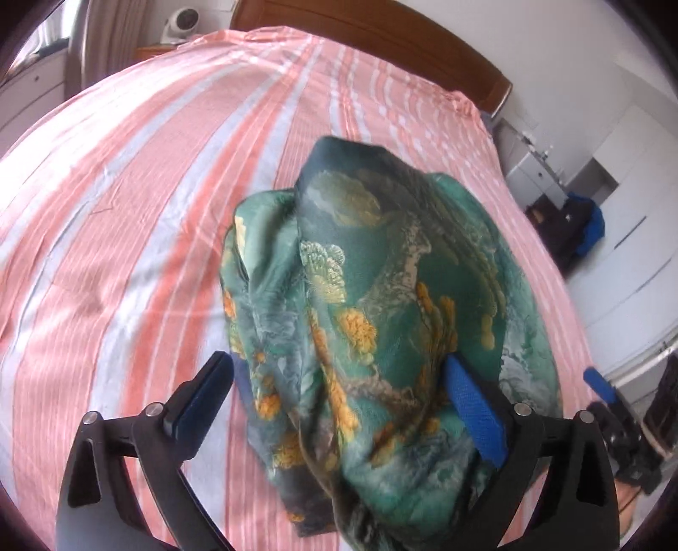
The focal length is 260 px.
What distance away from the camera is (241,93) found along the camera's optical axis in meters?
0.481

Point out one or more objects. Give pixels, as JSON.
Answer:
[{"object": "garment", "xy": [382, 318]}]

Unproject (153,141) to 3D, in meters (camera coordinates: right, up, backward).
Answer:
(-0.294, 0.222, -0.293)

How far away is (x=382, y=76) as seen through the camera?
1.043 metres

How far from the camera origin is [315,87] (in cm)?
69.6

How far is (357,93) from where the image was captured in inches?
33.02

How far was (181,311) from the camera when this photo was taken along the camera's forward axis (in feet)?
0.678

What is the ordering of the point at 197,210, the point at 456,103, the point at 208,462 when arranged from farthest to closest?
the point at 456,103 > the point at 197,210 > the point at 208,462

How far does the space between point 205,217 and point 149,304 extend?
12.2 cm

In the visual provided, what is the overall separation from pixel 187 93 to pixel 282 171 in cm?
35.9

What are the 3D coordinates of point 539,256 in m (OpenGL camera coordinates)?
(0.672, 0.083, -0.681)

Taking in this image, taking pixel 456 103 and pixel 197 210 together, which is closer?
pixel 197 210

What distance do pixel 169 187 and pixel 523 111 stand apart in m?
2.441

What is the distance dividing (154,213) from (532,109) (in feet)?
8.296

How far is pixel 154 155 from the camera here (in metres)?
0.281

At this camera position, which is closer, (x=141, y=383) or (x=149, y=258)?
(x=141, y=383)

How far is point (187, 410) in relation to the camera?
0.066 metres

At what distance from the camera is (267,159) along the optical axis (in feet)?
1.215
